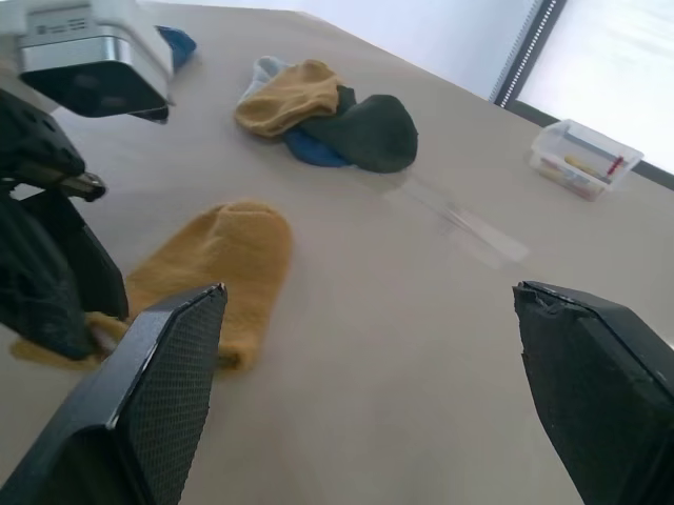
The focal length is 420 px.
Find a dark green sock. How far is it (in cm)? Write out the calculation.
Location: (373, 132)
Edges: (338, 106), (414, 157)
Size in pixels = √((414 - 338)² + (157 - 106)²) = 92 px
True size ≈ 8.6 cm
Depth = focal length · true size / size in pixels = 420 · 8.6 / 92 = 39.3 cm
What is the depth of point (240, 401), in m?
0.186
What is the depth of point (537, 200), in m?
0.426
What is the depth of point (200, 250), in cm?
23.8
